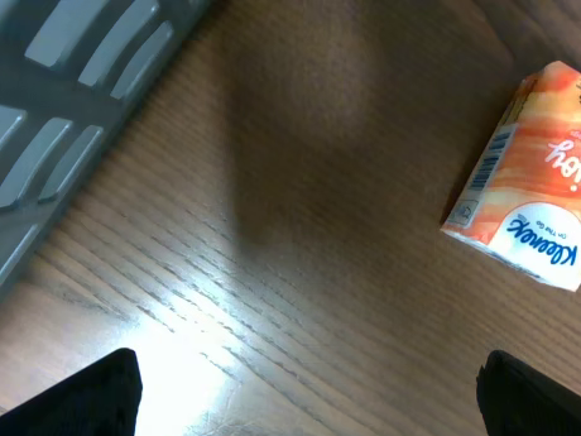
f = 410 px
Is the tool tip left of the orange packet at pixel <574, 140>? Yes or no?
yes
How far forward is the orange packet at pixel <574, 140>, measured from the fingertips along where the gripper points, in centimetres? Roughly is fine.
8 centimetres ahead.
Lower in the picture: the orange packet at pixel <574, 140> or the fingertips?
The fingertips are lower in the picture.
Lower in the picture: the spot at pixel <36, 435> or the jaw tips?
The spot at pixel <36, 435> is lower in the picture.
